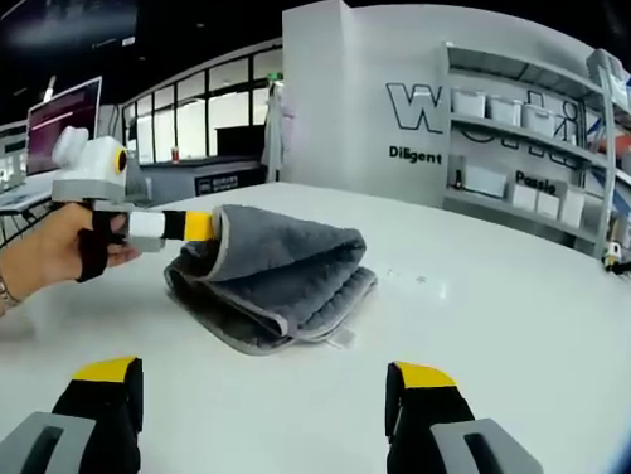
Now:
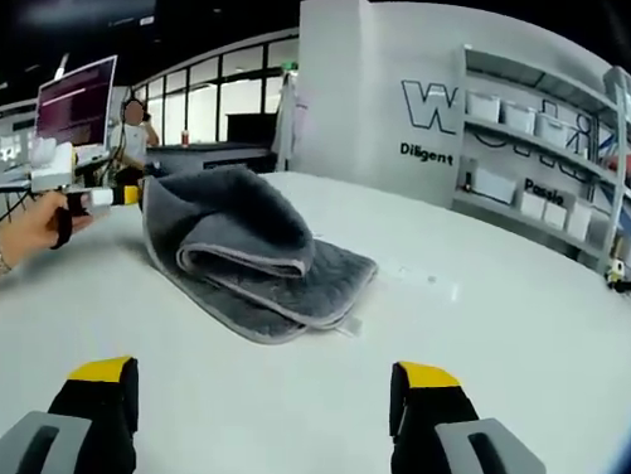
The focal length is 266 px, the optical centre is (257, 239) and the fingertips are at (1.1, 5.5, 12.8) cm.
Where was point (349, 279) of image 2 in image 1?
[342, 291]
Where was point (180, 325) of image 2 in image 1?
[178, 340]
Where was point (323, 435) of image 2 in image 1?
[318, 443]
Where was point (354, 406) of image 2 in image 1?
[348, 414]
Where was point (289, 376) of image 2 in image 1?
[282, 388]
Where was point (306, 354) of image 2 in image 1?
[301, 367]
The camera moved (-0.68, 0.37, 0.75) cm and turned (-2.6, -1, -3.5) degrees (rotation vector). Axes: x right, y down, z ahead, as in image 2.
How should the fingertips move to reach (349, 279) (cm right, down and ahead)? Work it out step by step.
In image 1: (342, 291)
Lens distortion: small
Corrected for the turn = (342, 291) rotated by (2.6, 1, 3.5) degrees = (343, 284)
Shift in x = 343 − 349 = -6 px, too small to triangulate
Estimated depth ≈ 27.8 cm
Right of the camera ≈ 10.2 cm
Down from the camera ≈ 4.3 cm
From the fingertips = (right, down, depth) − fingertips = (10.2, 4.3, 27.8) − (1.1, 5.5, 12.8) = (9.1, -1.2, 15.0) cm
Between the fingers? no
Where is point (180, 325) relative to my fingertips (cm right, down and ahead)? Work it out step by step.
In image 1: (178, 340)
Lens distortion: small
Corrected for the turn = (178, 340) rotated by (2.6, 1, 3.5) degrees = (179, 321)
Shift in y = 321 − 325 = -4 px, too small to triangulate
Estimated depth ≈ 23.7 cm
Right of the camera ≈ -7.3 cm
Down from the camera ≈ 8.2 cm
From the fingertips = (right, down, depth) − fingertips = (-7.3, 8.2, 23.7) − (1.1, 5.5, 12.8) = (-8.4, 2.7, 10.9) cm
Between the fingers? no
